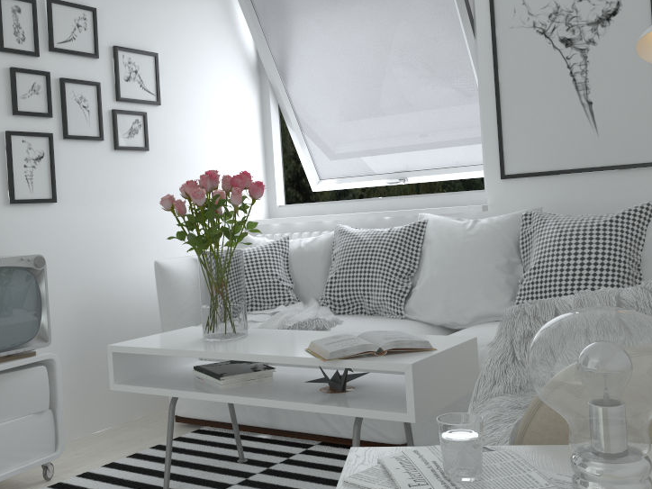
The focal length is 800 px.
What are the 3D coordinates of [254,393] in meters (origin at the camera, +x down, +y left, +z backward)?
(0.47, 0.23, -2.53)

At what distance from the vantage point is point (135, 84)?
388 centimetres

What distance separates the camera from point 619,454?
95cm

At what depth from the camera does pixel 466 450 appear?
1163 mm

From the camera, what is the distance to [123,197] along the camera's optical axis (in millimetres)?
3808

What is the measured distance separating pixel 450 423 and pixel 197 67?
11.3ft

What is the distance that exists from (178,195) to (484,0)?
180 cm

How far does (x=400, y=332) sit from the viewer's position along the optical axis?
252cm

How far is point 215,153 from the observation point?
4.39 m

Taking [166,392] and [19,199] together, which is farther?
[19,199]

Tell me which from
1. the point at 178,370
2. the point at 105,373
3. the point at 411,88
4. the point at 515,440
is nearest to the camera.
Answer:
the point at 515,440

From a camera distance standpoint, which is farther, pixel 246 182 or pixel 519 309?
pixel 246 182

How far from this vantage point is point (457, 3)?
3934 millimetres

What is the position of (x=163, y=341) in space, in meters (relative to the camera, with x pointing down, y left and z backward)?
(0.35, 0.58, -2.83)

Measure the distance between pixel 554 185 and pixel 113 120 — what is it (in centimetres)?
208

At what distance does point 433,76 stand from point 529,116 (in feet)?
2.31

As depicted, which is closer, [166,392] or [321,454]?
[166,392]

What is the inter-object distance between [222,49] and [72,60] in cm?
109

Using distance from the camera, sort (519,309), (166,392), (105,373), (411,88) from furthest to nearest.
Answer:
(411,88)
(105,373)
(166,392)
(519,309)

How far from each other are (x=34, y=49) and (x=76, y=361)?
138 centimetres

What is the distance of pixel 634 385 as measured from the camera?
0.90 meters

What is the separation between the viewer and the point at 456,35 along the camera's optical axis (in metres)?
4.07

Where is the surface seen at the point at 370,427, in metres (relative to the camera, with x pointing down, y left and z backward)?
(0.69, -0.17, -3.06)
